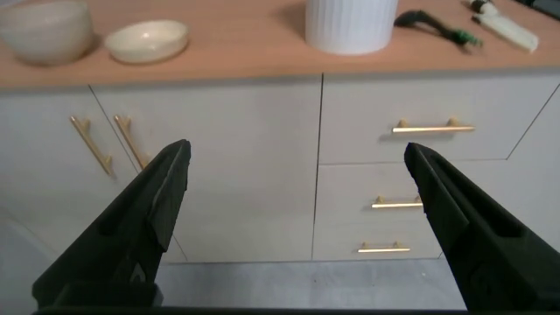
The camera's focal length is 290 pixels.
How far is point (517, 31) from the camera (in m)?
0.436
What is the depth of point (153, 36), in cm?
49.2
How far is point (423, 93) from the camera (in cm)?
45.0
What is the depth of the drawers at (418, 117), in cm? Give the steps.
True size ≈ 36.6 cm
Edge pixels: (321, 120), (537, 115)
Size in the image = √((537 - 321)² + (120 - 115)²) = 216 px
Depth = focal length · true size / size in the image = 290 · 36.6 / 216 = 49.1 cm
